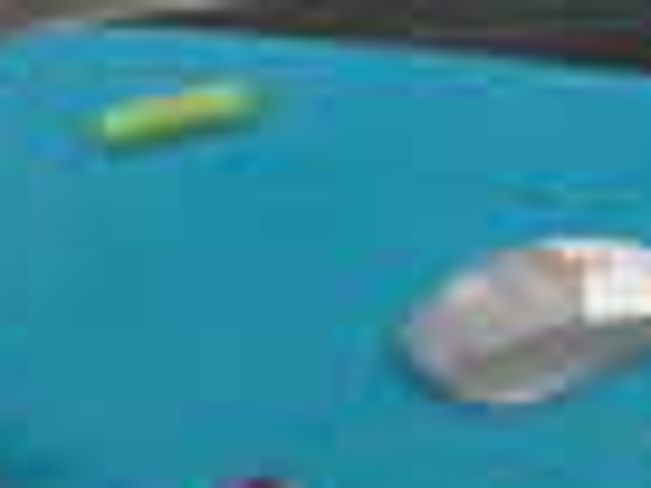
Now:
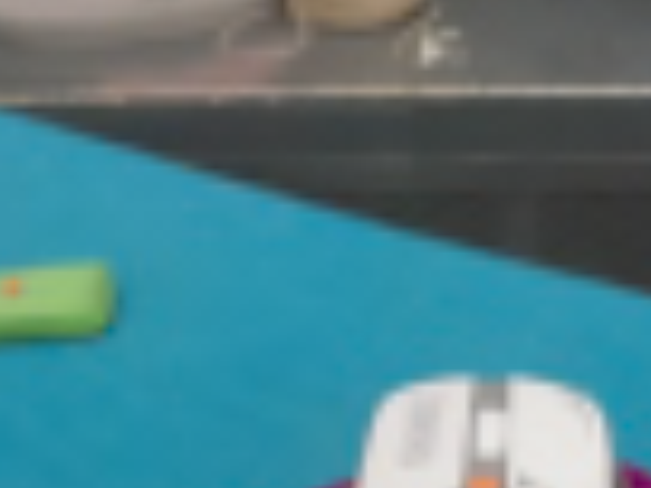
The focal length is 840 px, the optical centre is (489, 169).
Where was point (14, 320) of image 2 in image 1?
[185, 118]
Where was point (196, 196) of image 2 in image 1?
[291, 50]
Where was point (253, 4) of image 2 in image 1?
out of view
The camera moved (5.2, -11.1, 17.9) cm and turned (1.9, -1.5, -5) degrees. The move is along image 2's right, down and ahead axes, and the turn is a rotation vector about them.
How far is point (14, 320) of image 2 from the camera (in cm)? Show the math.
In image 1: (185, 118)
Lens distortion: too large to triangulate
Depth by eye: about 37.1 cm
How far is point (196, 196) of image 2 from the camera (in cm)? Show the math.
In image 1: (291, 50)
Lens distortion: too large to triangulate
Depth by eye: about 53.6 cm
